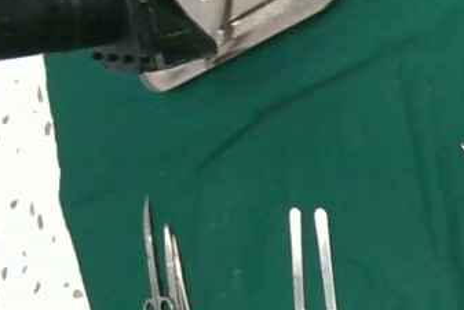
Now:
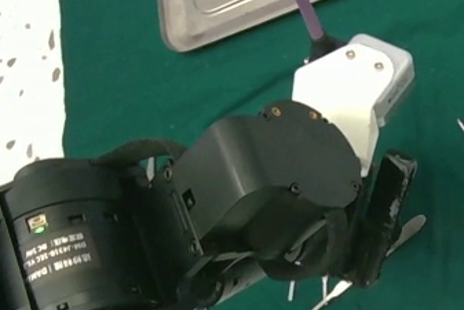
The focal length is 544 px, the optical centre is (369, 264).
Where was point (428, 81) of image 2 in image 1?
[425, 103]
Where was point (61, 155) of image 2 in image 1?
[59, 211]
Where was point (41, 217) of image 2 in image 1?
moved
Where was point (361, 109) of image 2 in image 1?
moved
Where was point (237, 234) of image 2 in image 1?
moved
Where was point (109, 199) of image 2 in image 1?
moved
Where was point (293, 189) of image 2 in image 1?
moved
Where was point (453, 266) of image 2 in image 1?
out of view
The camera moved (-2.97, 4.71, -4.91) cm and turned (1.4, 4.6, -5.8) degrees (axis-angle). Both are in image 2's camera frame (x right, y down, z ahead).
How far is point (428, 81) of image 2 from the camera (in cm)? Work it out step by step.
In image 1: (425, 103)
Lens distortion: small
Corrected for the turn = (425, 103) rotated by (-1.4, -4.6, 5.8) degrees = (396, 122)
Shift in y = 122 - 81 = 41 px
Pixels from centre = 122 - 264 = -142 px
Depth = (focal length * move down - pixels from centre * move ahead) / shift = (544 * 4.71 - (-142) * (-4.91)) / 41 = (2562.24 - 697.22) / 41 = 1865.02 / 41 = 45.5 cm
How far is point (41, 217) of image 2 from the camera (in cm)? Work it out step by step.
In image 1: it moved, so can't triangulate
Estimated depth: about 21.3 cm
